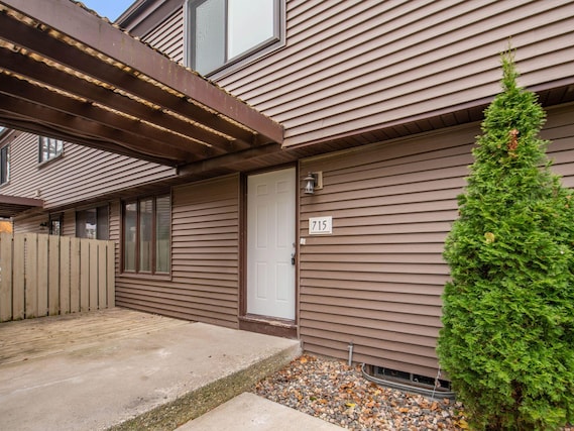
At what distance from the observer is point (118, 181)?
628 centimetres

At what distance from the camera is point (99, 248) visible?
661 cm

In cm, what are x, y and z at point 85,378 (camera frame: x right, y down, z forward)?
(-168, 135, 280)

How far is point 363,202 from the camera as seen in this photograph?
139 inches

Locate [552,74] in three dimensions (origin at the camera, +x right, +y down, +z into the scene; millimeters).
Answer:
(1886, -1004, 2355)

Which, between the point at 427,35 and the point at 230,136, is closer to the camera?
the point at 427,35

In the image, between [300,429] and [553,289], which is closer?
[553,289]

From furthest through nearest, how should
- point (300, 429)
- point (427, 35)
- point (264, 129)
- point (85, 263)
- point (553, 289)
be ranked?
point (85, 263) > point (264, 129) > point (427, 35) > point (300, 429) > point (553, 289)

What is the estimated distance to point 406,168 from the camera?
3247mm

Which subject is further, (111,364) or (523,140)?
(111,364)

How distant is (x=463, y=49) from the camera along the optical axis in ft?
9.00

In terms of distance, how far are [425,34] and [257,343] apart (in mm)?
3488

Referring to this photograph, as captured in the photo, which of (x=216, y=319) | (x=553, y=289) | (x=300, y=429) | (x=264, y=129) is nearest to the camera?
(x=553, y=289)

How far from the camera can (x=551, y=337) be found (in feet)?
6.08

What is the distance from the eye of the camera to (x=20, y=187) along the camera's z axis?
10227 mm

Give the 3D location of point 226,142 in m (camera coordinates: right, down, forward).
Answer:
(-0.74, -0.89, 4.08)

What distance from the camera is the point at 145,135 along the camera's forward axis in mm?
3724

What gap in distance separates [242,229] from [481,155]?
10.5 feet

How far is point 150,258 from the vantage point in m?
6.23

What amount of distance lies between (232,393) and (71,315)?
4.52m

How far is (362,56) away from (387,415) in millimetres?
3213

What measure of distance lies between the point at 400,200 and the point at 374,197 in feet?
0.91

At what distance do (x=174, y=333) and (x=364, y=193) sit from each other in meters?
2.96
